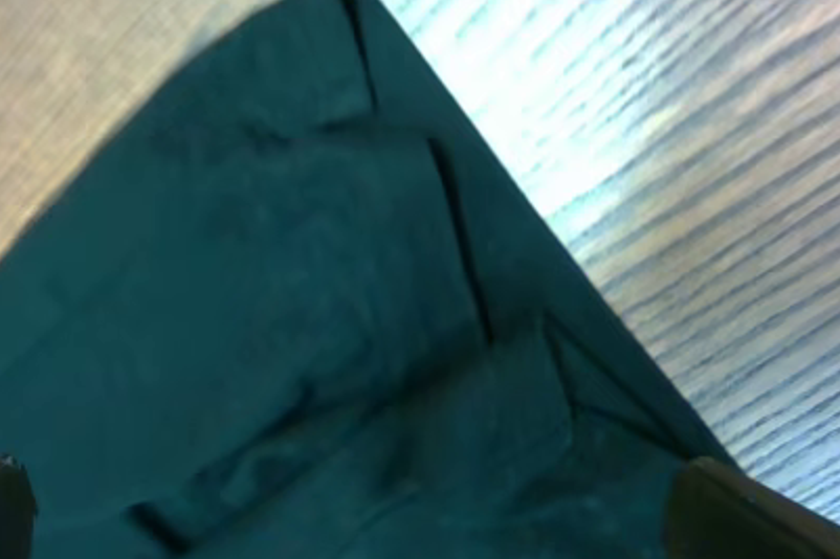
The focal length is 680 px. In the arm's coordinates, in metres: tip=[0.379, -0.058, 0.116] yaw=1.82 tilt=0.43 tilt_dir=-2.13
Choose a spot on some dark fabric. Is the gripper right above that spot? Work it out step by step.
Dark fabric: pixel (338, 413)
Where the gripper would land: (471, 310)
Gap right in the image ≈ -0.045 m
Gap up in the image ≈ -0.039 m
Image right, in the arm's axes = (cos(yaw), sin(yaw)) = (cos(1.82), sin(1.82)) = (-0.247, 0.969)
Image up, in the arm's axes = (-sin(yaw), cos(yaw)) = (-0.969, -0.247)
Move = gap right * image right + gap up * image up = -0.045 * (-0.247, 0.969) + (-0.039) * (-0.969, -0.247) = (0.049, -0.034) m
New position = tip + move = (0.379, -0.058) + (0.049, -0.034) = (0.428, -0.092) m
Length of the move = sqrt(0.049^2 + (-0.034)^2) = 0.060 m
Lined up (within 0.02 m)? 0.060 >= 0.02, so no
